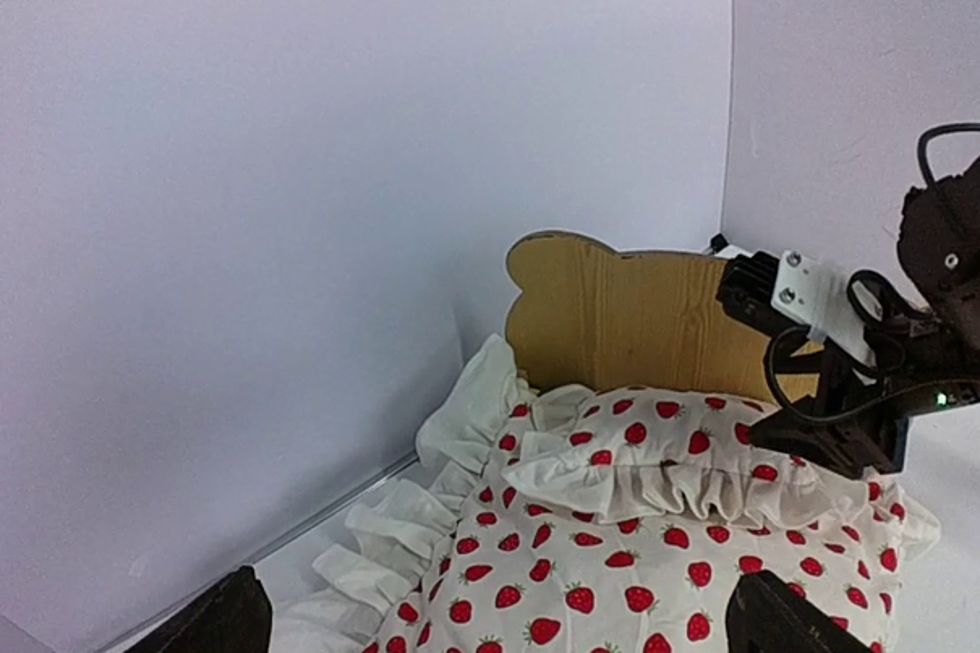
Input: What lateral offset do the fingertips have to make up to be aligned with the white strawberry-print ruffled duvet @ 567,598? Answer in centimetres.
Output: Estimate: 3.8cm to the right.
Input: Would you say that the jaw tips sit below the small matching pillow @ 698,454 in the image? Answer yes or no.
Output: Yes.
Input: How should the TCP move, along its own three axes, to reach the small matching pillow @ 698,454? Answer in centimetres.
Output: The gripper should go 13.4cm to the right, 14.1cm down and 22.3cm forward.
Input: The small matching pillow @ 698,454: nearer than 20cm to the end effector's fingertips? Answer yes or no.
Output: No.
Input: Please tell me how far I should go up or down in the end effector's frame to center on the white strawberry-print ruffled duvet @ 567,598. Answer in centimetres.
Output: It's 18.1cm down.
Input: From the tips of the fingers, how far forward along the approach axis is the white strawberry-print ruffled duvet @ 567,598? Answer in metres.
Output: Approx. 0.138m.
